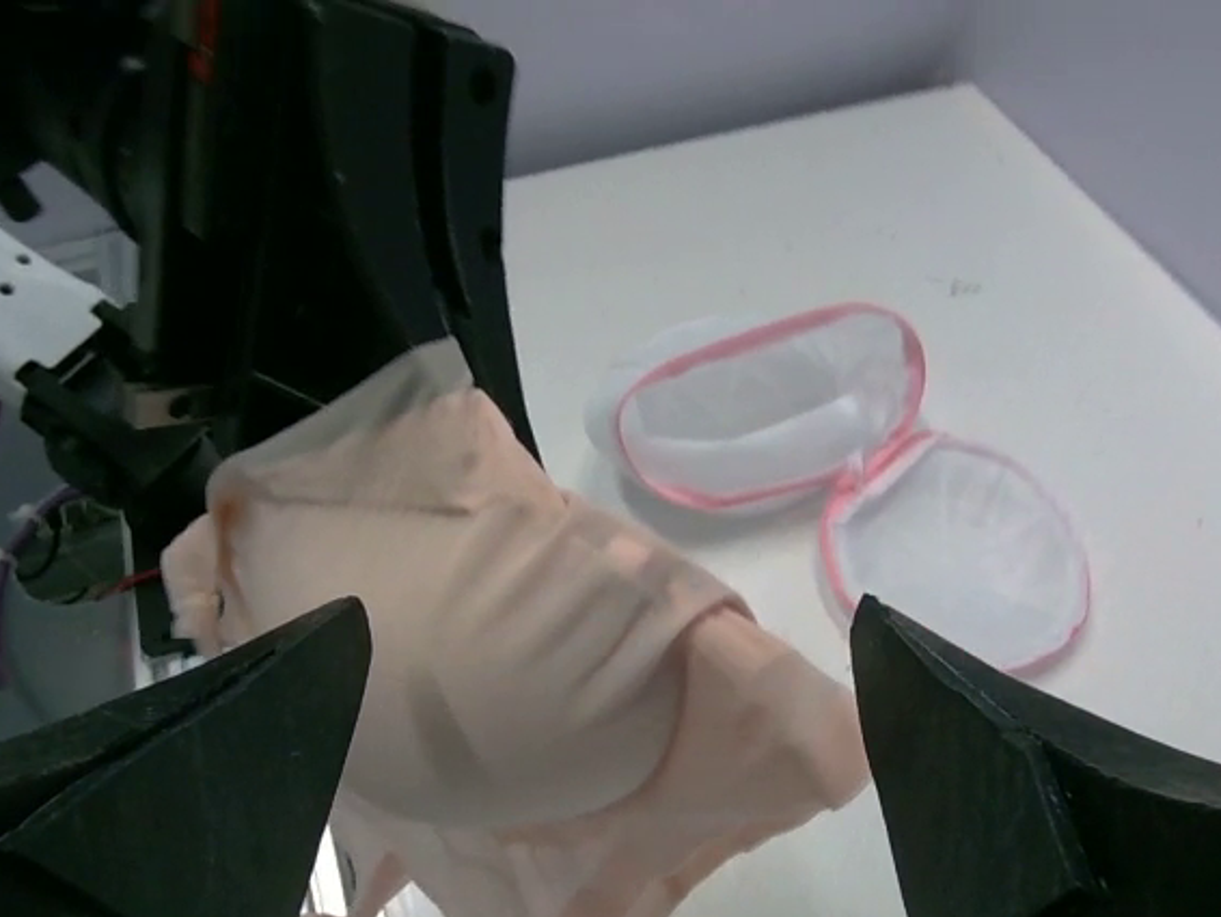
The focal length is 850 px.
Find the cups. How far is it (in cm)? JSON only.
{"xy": [555, 648], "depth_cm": 16.9}
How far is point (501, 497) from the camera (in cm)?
17.4
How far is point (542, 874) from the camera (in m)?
0.22
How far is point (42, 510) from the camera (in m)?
0.54
